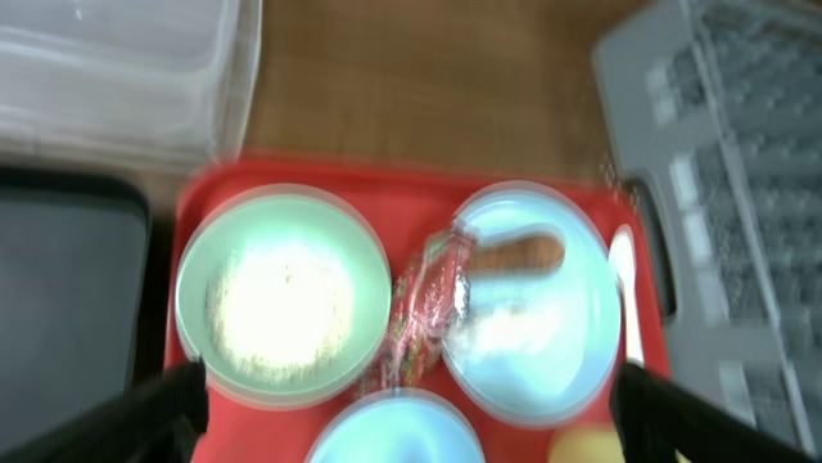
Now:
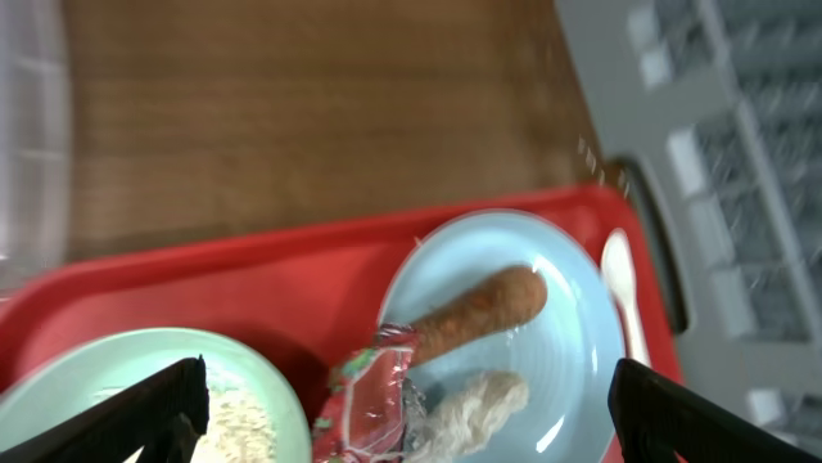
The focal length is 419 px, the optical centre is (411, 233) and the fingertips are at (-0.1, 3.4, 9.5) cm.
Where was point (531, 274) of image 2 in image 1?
[554, 241]
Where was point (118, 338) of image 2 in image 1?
[279, 204]
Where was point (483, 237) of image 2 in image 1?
[521, 209]
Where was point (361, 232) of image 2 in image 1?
[430, 185]
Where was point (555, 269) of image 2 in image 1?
[572, 246]
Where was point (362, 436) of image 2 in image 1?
[425, 301]
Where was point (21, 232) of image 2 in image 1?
[224, 125]
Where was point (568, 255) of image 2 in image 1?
[584, 238]
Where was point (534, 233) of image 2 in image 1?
[561, 216]
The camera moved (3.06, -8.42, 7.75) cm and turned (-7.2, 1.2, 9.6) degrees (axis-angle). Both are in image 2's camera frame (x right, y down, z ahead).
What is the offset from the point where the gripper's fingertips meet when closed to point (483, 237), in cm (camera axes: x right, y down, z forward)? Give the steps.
In image 1: (521, 209)
Lens distortion: small
Corrected for the turn = (521, 209) rotated by (7.2, -1.2, -9.6) degrees = (504, 138)
Shift in y = 138 - 237 = -99 px
Pixels from centre = 138 - 233 = -95 px
Depth = (focal length · move down - pixels from centre · move ahead) / shift = (419 · (-8.42) - (-95) · 7.75) / (-99) = (-3527.98 - (-736.25)) / (-99) = -2791.73 / (-99) = 28.2 cm
Right of the camera = (x - centre x) · depth / focal length = (483 - 411) · 28.2 / 419 = 4.8 cm
Down from the camera = (y - centre y) · depth / focal length = (237 - 233) · 28.2 / 419 = 0.3 cm
From the fingertips = (right, down, depth) - fingertips = (4.8, 0.3, 28.2) - (-0.1, 3.4, 9.5) = (4.9, -3.1, 18.7) cm
Between the fingers? no
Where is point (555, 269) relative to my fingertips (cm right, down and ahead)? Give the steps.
In image 1: (572, 246)
Lens distortion: small
Corrected for the turn = (572, 246) rotated by (7.2, -1.2, -9.6) degrees = (559, 167)
Shift in y = 167 - 269 = -102 px
Pixels from centre = 167 - 233 = -66 px
Depth = (focal length · move down - pixels from centre · move ahead) / shift = (419 · (-8.42) - (-66) · 7.75) / (-102) = (-3527.98 - (-511.5)) / (-102) = -3016.48 / (-102) = 29.6 cm
Right of the camera = (x - centre x) · depth / focal length = (555 - 411) · 29.6 / 419 = 10.2 cm
Down from the camera = (y - centre y) · depth / focal length = (269 - 233) · 29.6 / 419 = 2.5 cm
From the fingertips = (right, down, depth) - fingertips = (10.2, 2.5, 29.6) - (-0.1, 3.4, 9.5) = (10.3, -0.9, 20.1) cm
Between the fingers? no
